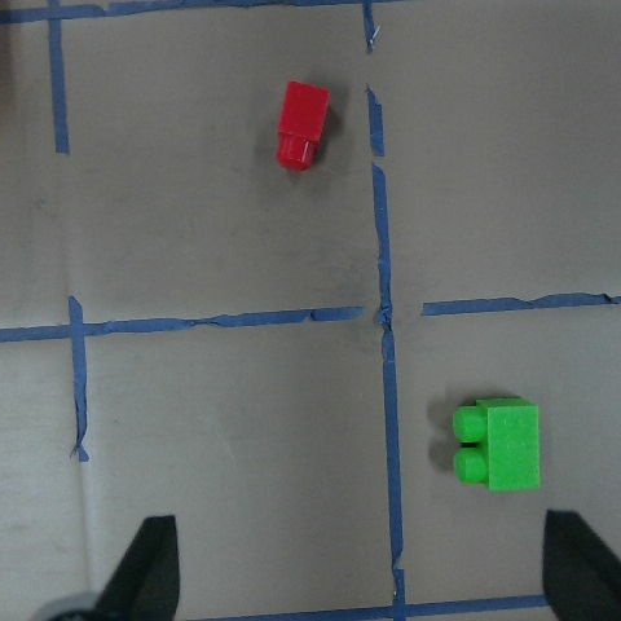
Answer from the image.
Q: Tell me the distance from the viewpoint to the red block @ x=302, y=126.
A: It's roughly 42.5cm from the lens.
Q: what correction lines the end effector up with the red block @ x=302, y=126? horizontal and vertical
A: 2.1cm left and 15.8cm up.
Q: sideways move needed to align with the green block @ x=498, y=444?
A: It's 12.2cm right.
Q: How far forward must the end effector still travel before its fingertips come level with the green block @ x=498, y=444?
A: Something like 27.3cm.
